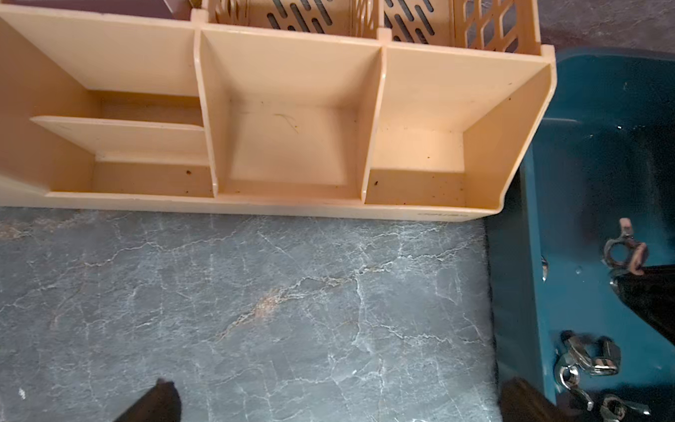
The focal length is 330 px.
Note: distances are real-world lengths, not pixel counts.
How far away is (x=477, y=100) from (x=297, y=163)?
0.111m

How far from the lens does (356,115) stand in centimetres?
20.1

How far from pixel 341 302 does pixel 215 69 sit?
0.490ft

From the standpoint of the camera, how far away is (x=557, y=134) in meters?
0.261

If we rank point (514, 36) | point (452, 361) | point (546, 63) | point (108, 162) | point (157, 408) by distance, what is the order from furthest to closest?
point (452, 361) > point (108, 162) > point (514, 36) > point (546, 63) > point (157, 408)

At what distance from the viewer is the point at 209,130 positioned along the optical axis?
0.524 feet

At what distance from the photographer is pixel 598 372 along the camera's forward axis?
9.07 inches

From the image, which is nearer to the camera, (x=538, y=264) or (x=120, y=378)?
(x=538, y=264)

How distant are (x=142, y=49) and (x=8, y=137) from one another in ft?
0.213

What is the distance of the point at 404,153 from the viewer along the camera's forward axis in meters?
0.235

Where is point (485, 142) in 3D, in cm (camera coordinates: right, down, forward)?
(9.4, -4.1, 21.2)

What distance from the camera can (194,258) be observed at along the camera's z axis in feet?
0.711

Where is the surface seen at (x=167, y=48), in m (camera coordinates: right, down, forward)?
(-0.077, -0.070, 0.152)

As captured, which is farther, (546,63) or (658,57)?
(658,57)

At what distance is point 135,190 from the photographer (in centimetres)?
20.3

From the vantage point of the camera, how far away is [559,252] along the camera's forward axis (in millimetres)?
247

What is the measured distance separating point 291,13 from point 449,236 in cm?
19.3

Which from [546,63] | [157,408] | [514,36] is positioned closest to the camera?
[157,408]

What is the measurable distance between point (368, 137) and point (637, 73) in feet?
0.633

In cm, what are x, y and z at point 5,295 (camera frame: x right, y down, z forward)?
(-19.8, 4.7, 20.1)

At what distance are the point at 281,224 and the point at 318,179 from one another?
47 millimetres

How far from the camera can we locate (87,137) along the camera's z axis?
17.5cm

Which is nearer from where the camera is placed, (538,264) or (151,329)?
(538,264)
